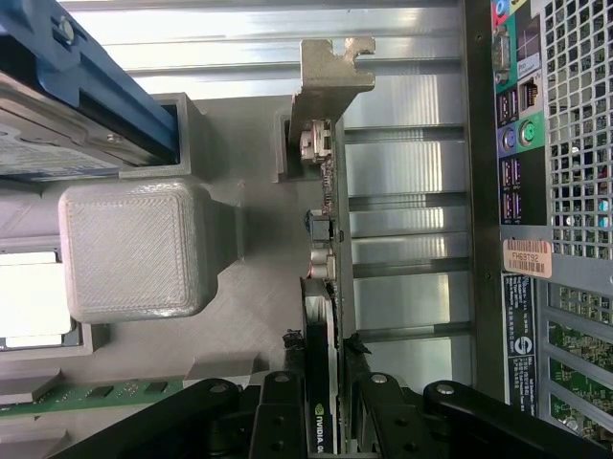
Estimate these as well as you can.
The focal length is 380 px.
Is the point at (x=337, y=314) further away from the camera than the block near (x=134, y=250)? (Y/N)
Y
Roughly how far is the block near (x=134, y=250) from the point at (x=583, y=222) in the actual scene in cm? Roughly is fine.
17 centimetres
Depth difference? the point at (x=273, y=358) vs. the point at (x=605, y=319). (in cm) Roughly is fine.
5 centimetres
